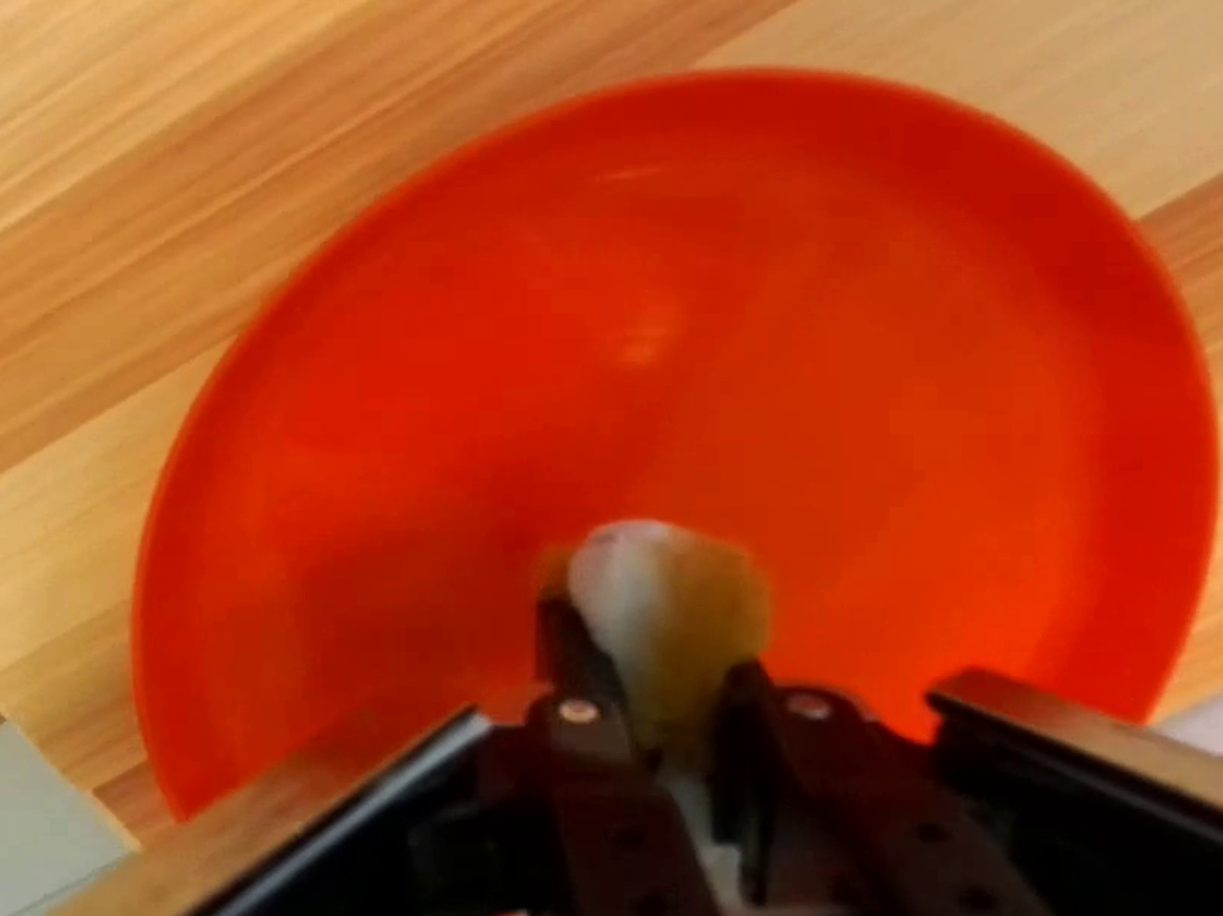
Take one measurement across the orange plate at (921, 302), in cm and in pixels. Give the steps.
Real size ~ 15.9 cm
Opposite edges: (164, 472), (1205, 368)
Apparent size = sqrt((1205 - 164)**2 + (472 - 368)**2) = 1046 px
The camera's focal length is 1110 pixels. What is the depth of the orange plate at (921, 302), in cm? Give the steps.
Distance = focal length * real size / apparent size = 1110 * 15.9 / 1046 = 16.9 cm
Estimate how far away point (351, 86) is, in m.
0.158
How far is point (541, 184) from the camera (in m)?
0.161
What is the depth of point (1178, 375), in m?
0.173
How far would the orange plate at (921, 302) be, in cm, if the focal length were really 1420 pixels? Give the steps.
Distance = focal length * real size / apparent size = 1420 * 15.9 / 1046 = 21.6 cm
